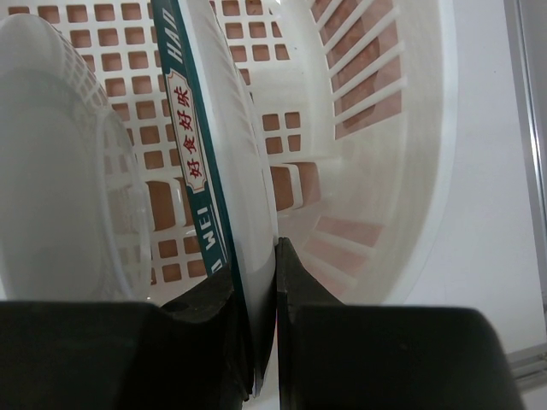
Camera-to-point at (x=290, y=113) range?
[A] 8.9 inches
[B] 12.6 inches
B
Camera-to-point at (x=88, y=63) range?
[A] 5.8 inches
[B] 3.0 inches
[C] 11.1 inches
C
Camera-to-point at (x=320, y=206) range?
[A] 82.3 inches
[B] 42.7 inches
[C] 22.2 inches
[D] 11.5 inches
D
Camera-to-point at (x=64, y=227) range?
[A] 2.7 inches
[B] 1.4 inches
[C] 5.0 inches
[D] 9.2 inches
C
